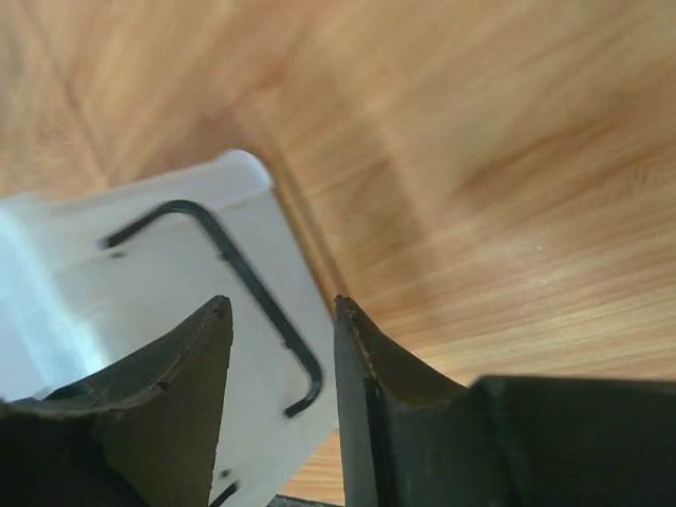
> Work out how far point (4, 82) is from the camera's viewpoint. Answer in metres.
Roughly 0.408 m.
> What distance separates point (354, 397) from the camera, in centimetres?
8.2 cm from the camera.
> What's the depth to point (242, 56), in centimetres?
Around 21.7 cm.
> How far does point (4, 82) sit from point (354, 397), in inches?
approx 19.7 in
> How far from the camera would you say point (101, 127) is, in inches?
Point (101, 127) sits about 12.8 in away.
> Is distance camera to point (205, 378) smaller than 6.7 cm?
no
